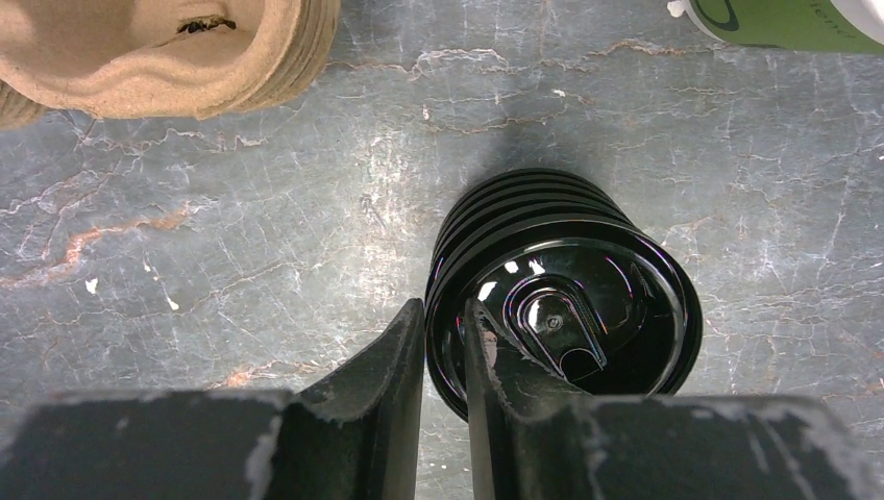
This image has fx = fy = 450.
1. From the wrist camera view, how far is the top lidless paper cup from the fingertips?
approx. 126mm
2. how much left or right till im lined up with the brown cup carrier seen at 69,72
114mm left
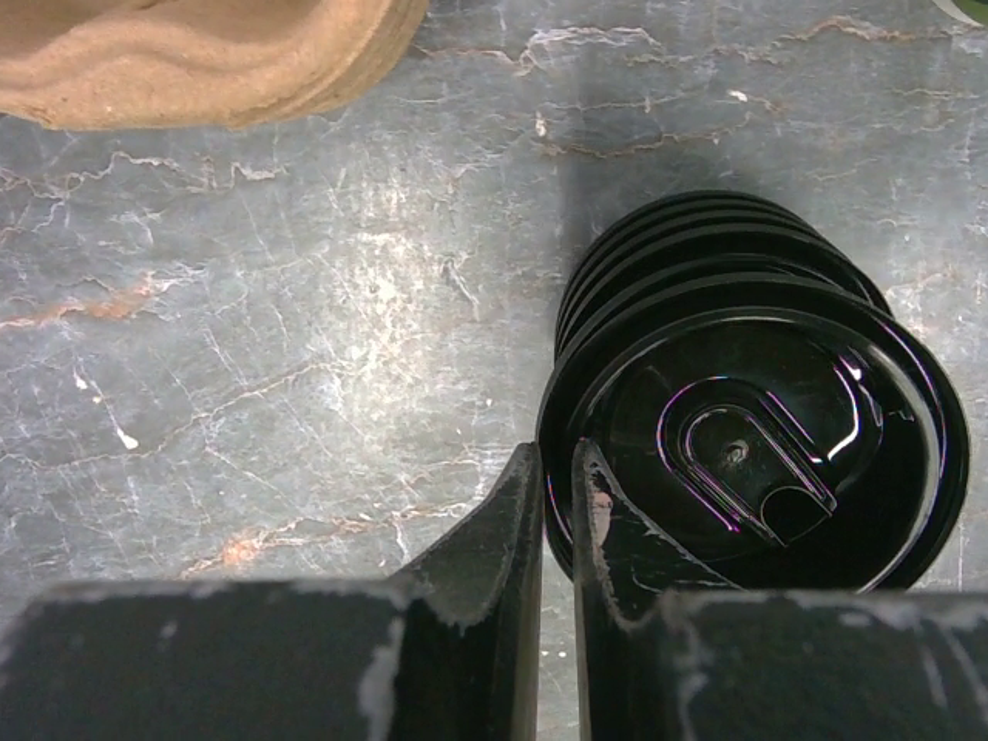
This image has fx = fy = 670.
3. From the wrist camera view, how far is the brown cup carrier from the fingertips?
approx. 118mm
